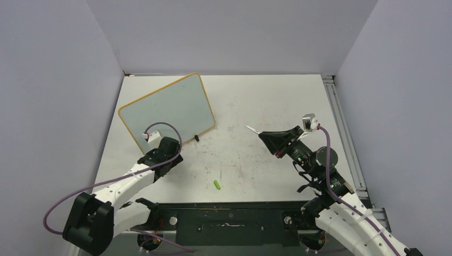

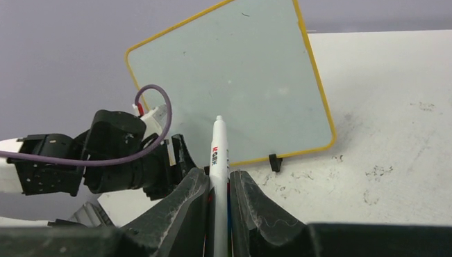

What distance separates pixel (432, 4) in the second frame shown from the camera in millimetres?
597 millimetres

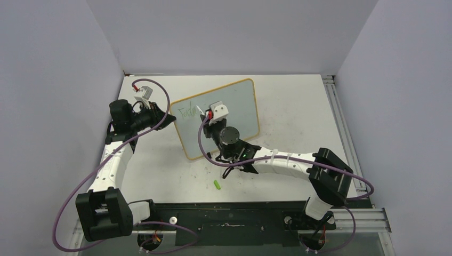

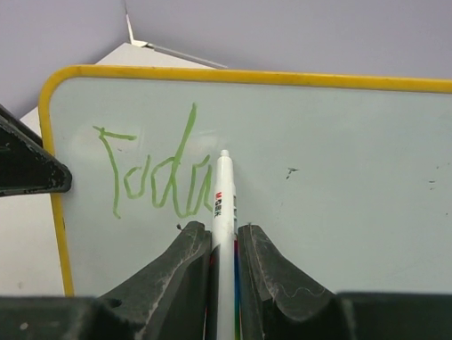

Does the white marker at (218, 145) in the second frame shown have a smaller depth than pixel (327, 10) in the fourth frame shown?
yes

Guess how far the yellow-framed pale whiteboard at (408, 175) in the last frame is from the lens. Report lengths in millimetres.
199 millimetres

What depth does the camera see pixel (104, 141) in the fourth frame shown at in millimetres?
213 millimetres

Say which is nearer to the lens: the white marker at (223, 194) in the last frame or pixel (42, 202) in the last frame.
the white marker at (223, 194) in the last frame

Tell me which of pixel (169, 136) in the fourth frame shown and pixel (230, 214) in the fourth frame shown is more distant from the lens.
pixel (169, 136) in the fourth frame shown

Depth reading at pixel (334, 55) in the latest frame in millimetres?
604 millimetres

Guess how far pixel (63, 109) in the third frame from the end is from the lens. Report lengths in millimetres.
719 millimetres

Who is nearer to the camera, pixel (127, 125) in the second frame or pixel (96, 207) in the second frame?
pixel (127, 125) in the second frame

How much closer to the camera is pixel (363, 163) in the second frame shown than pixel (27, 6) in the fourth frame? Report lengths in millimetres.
112 millimetres

